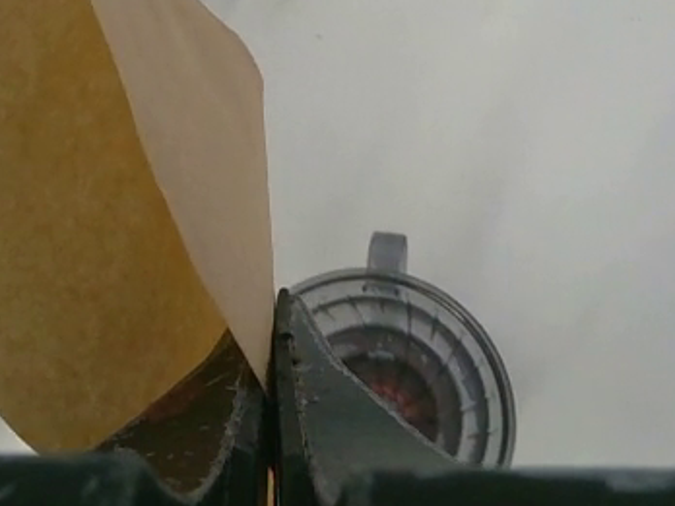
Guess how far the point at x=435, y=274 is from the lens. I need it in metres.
0.493m.
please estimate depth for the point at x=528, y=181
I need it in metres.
0.499m.
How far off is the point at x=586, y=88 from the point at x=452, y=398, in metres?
0.295m.
